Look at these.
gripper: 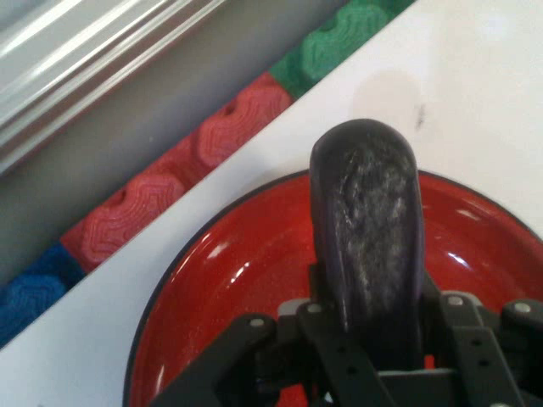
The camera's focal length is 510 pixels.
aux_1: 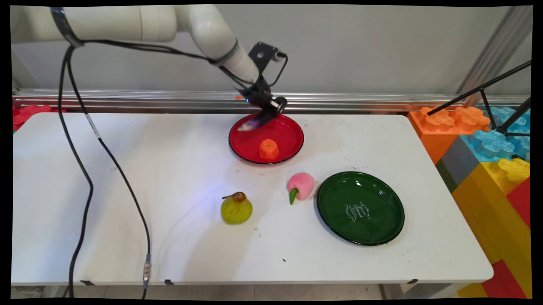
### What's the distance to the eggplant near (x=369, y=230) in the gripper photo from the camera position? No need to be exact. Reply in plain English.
Looking through the camera, the eggplant near (x=369, y=230) in the gripper photo is about 142 mm away.

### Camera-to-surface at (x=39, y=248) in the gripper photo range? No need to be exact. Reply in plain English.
Along the camera's viewing axis, the surface at (x=39, y=248) in the gripper photo is 535 mm out.

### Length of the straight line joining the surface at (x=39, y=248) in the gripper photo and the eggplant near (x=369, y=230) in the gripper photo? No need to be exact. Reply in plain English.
The eggplant near (x=369, y=230) in the gripper photo lies at a distance from the surface at (x=39, y=248) in the gripper photo of about 477 mm.

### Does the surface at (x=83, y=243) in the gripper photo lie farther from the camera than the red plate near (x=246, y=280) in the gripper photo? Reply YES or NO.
YES.

